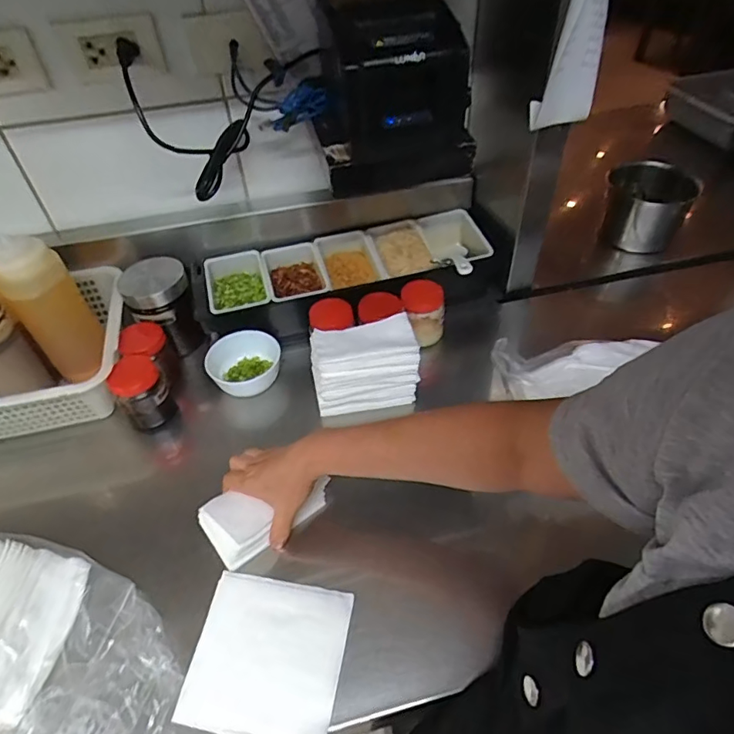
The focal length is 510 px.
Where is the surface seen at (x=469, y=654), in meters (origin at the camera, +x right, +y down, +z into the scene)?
(0.101, 0.282, 0.503)

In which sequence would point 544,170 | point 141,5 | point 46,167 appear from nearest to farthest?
point 141,5
point 46,167
point 544,170

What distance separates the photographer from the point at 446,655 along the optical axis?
504 mm

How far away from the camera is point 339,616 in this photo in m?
0.527

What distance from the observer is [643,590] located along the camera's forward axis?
0.236 meters

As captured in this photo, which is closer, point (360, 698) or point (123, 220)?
point (360, 698)

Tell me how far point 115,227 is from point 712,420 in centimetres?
84.6

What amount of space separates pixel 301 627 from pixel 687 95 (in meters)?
1.477

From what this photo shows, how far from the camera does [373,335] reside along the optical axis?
2.198 ft

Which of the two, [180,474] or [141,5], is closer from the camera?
[141,5]

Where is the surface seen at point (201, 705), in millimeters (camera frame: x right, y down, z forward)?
(-154, 315, 478)

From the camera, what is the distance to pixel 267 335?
772 mm

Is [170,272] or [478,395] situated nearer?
[170,272]

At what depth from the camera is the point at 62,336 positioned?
0.685 meters

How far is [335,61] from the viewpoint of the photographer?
0.557 metres

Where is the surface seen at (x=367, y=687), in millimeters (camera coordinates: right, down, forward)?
(0, 309, 495)

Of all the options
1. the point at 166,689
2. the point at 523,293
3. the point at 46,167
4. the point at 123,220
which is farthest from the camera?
the point at 523,293

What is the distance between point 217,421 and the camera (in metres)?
0.763

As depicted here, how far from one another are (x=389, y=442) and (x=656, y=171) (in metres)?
0.913

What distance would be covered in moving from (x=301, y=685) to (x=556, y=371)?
450 mm

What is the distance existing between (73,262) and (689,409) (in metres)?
0.902

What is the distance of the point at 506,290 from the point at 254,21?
1.805 feet

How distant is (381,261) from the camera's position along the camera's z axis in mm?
815
